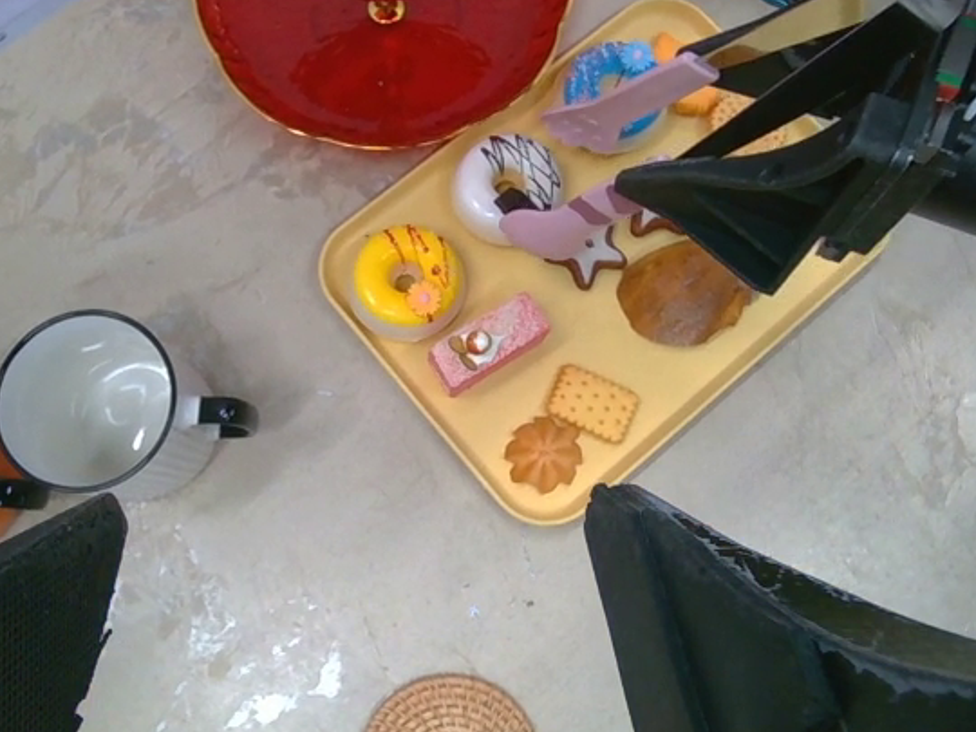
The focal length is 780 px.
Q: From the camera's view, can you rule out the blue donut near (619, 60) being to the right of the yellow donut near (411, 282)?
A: No
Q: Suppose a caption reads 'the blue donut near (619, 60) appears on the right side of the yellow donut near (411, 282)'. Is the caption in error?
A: No
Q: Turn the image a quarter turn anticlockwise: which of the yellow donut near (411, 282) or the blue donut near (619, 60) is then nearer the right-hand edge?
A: The yellow donut
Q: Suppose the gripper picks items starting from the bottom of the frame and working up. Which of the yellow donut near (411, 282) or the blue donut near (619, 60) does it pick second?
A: The blue donut
